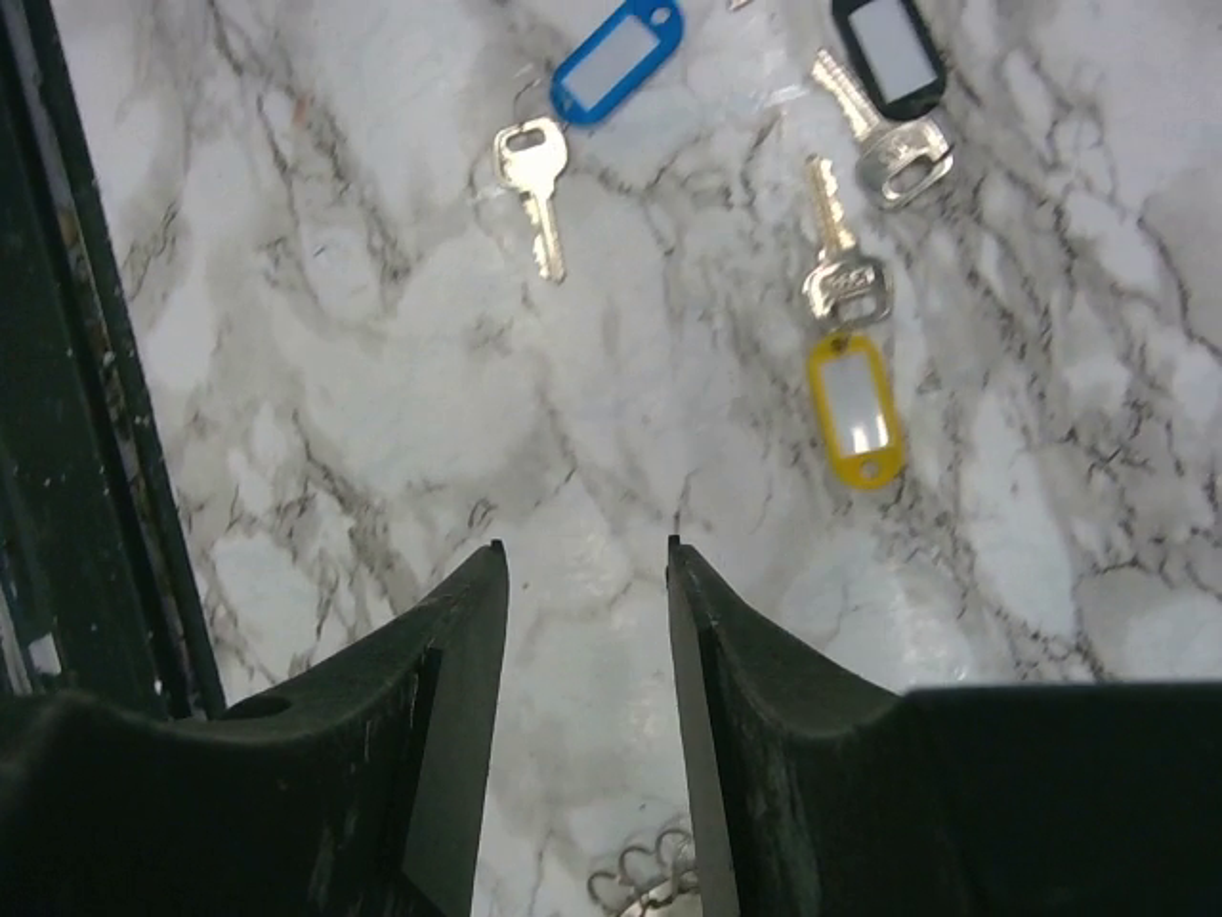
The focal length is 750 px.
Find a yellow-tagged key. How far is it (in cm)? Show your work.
Position in the image: (854, 405)
Edges: (836, 333), (875, 487)
Size in pixels = √((875 − 836)² + (487 − 333)²) = 159 px
Actual size ≈ 4.8 cm
Depth = focal length × actual size ÷ size in pixels = 750 × 4.8 ÷ 159 = 22.6 cm
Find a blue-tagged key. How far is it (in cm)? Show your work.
Position in the image: (631, 46)
Edges: (592, 33), (642, 83)
Size in pixels = √((642 − 592)² + (83 − 33)²) = 71 px
Actual size ≈ 2.3 cm
Depth = focal length × actual size ÷ size in pixels = 750 × 2.3 ÷ 71 = 24.3 cm
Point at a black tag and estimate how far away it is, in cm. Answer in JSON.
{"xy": [892, 56], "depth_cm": 21.6}
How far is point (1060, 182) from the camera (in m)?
0.212
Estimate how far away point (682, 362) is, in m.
0.240
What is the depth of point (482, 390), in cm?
25.6
